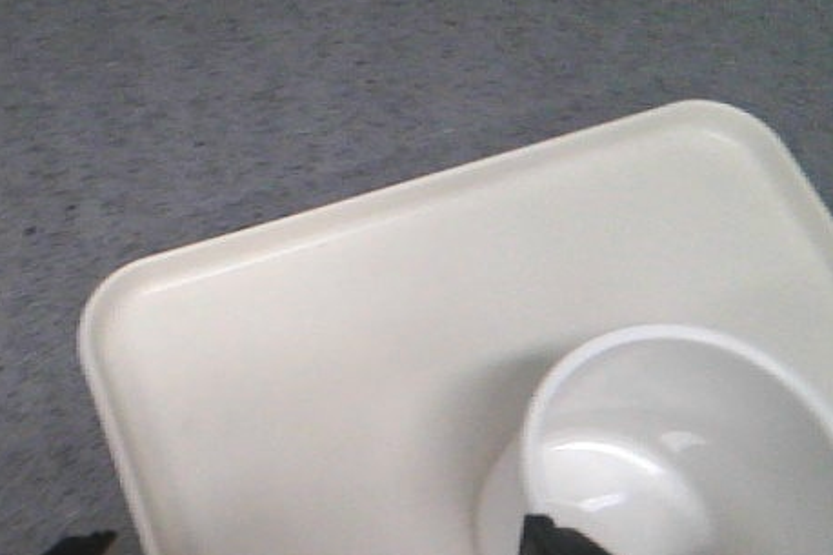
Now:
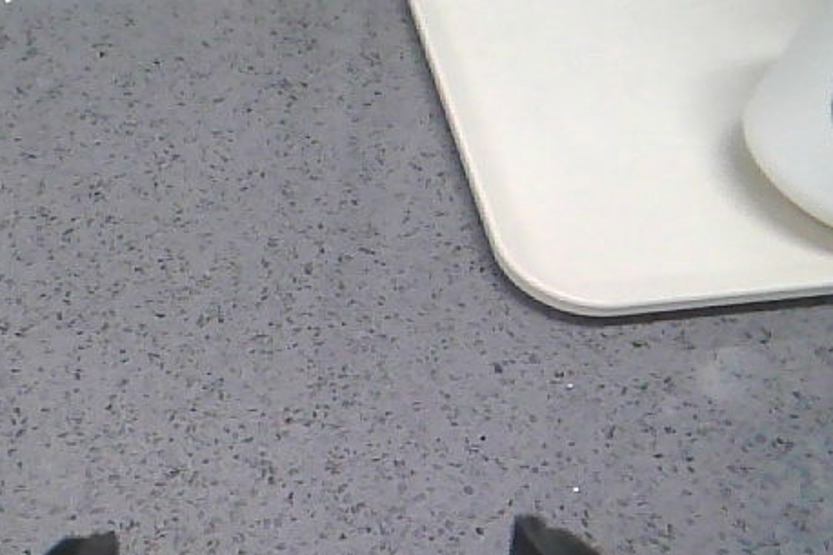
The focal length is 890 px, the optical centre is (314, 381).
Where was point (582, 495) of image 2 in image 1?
out of view
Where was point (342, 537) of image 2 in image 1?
out of view
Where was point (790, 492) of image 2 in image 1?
out of view
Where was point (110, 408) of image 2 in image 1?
out of view
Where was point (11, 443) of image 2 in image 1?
out of view
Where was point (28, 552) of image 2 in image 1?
out of view
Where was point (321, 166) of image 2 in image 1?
out of view
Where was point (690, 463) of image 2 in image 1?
out of view
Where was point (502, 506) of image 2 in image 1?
out of view
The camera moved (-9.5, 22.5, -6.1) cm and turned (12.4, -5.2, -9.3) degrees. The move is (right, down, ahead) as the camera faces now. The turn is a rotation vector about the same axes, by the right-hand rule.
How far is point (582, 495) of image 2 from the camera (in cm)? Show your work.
Match in image 1: out of view, so can't triangulate
Depth ≈ 27.2 cm
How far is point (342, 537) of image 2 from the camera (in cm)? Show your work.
Match in image 1: out of view, so can't triangulate
Depth ≈ 26.0 cm
